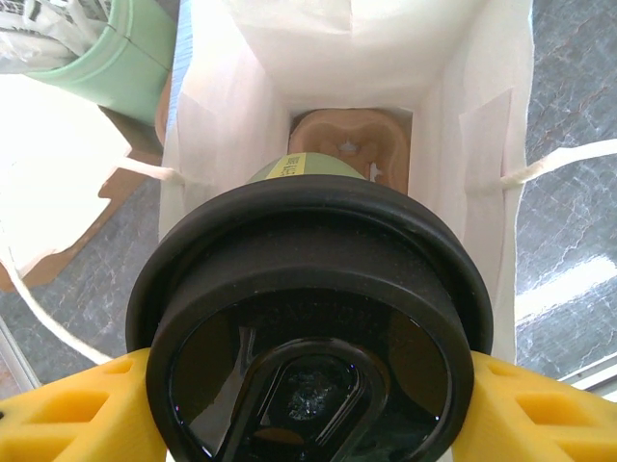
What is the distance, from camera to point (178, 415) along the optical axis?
0.259 ft

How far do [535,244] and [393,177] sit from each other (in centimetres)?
15.9

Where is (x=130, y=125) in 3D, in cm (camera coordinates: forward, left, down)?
(37.3, 17.2, -10.5)

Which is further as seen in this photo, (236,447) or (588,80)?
(588,80)

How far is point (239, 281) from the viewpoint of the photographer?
6.5 cm

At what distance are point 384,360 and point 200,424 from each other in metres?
0.042

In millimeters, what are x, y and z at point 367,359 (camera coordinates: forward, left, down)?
(74, -12, 25)

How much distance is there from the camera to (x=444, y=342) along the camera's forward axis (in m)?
0.069

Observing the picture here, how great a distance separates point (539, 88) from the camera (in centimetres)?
35.4

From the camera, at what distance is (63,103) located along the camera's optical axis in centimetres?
37.3

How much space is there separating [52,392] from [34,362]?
18.97 inches

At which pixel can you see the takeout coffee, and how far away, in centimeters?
(304,290), 6.9 centimeters

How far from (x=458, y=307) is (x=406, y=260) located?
0.024 metres

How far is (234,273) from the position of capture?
0.066 metres

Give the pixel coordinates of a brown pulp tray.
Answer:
(349, 144)

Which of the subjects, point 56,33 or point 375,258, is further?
point 56,33

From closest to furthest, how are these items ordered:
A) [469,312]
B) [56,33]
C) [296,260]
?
[296,260] < [469,312] < [56,33]

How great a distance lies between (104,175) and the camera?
0.371 metres

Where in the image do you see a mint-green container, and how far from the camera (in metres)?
(117, 58), 0.269 metres

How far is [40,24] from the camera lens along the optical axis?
0.196 metres
